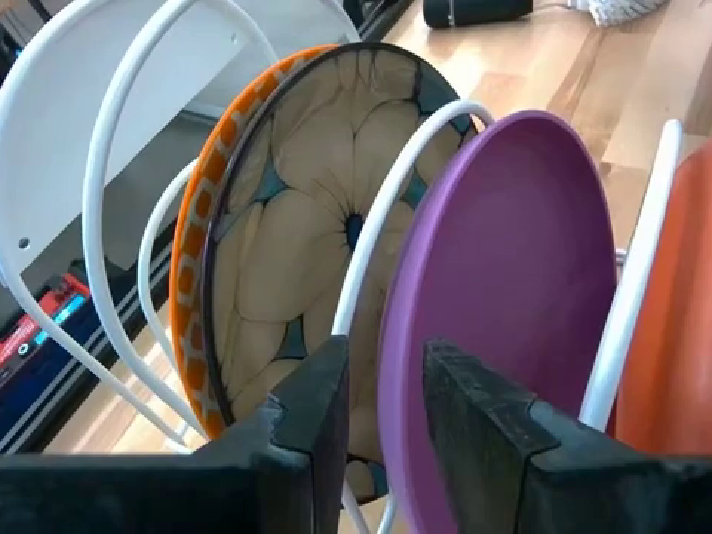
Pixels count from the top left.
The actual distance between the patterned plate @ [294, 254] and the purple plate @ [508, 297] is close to 103mm.
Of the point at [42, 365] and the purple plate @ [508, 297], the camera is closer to the purple plate @ [508, 297].
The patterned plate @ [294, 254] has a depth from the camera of 198mm.
